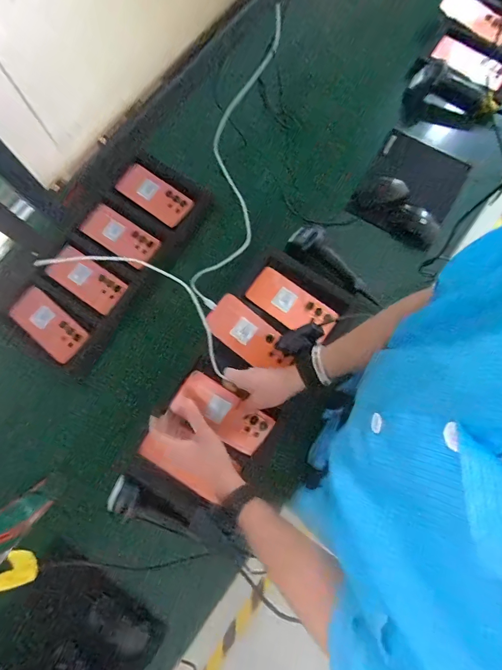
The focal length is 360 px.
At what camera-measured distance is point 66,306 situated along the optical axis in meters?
0.720

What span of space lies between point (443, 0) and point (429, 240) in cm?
60.8

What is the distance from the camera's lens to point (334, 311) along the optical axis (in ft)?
2.244

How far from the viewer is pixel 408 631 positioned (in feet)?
0.759

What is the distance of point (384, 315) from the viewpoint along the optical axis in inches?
19.16

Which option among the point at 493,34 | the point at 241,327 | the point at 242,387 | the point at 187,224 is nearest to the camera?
the point at 242,387

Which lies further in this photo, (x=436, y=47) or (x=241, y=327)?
(x=436, y=47)

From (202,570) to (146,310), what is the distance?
509 mm

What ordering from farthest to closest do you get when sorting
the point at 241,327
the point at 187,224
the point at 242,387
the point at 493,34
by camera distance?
1. the point at 493,34
2. the point at 187,224
3. the point at 241,327
4. the point at 242,387

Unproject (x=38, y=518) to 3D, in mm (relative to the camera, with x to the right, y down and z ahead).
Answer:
(-367, 316, 624)

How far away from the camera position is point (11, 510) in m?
0.604

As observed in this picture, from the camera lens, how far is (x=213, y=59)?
1.656 ft

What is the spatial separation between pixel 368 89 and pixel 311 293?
497 mm

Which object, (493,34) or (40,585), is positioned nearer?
(40,585)

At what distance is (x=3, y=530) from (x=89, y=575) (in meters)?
0.167

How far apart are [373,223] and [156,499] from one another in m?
0.676

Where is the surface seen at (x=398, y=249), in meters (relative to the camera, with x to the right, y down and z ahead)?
(0.318, -0.185, 0.782)

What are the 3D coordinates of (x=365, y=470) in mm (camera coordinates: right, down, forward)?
(109, 129, 344)

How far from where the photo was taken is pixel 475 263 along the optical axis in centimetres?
34.7

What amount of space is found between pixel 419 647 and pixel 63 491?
63.3cm

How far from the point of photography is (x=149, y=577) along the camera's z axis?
25.90 inches

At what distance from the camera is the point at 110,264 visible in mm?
738

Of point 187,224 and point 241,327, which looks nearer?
point 241,327
